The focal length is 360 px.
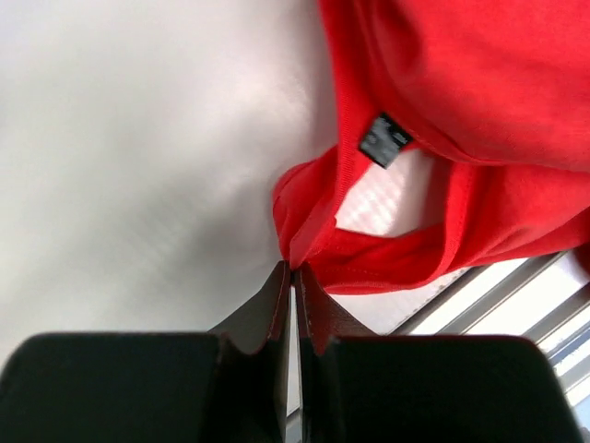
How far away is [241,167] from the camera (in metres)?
0.151

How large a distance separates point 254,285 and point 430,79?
0.348 feet

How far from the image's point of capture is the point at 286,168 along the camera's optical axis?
15.2 centimetres

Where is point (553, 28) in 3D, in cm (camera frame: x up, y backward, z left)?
(5.9, -10.6, -7.6)

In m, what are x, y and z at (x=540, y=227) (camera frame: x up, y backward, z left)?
(0.000, -0.137, -0.093)

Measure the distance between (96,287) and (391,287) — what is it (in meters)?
0.128

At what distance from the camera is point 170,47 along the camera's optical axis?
0.141 meters

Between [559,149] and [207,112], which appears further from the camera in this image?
[207,112]

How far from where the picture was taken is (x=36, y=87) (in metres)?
0.142

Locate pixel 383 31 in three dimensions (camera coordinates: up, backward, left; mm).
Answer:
(65, -120, -29)

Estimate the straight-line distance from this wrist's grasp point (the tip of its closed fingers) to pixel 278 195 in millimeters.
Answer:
31

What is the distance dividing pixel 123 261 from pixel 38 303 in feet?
0.141

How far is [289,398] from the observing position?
0.087 metres

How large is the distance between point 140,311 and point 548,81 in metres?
0.177

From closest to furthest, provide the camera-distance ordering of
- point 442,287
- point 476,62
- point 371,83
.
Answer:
point 476,62
point 371,83
point 442,287

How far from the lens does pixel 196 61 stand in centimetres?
14.3

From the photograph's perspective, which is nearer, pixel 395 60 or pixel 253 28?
pixel 395 60

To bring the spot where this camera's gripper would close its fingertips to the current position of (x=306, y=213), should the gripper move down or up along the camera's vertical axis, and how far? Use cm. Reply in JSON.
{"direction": "up", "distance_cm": 2.3}

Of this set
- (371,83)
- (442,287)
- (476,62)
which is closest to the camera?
(476,62)

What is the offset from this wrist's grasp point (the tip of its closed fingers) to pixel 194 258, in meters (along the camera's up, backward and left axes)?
(0.003, -0.008, 0.043)

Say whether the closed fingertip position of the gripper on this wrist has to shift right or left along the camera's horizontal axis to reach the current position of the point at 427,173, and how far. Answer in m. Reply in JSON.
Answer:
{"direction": "right", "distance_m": 0.057}

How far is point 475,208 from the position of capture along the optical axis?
5.72 inches

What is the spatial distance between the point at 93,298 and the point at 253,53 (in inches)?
4.92

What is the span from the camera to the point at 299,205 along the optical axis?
0.475 ft

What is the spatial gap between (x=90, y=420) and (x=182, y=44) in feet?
0.475

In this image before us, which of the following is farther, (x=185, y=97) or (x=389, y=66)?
(x=185, y=97)

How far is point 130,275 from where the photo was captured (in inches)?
6.21
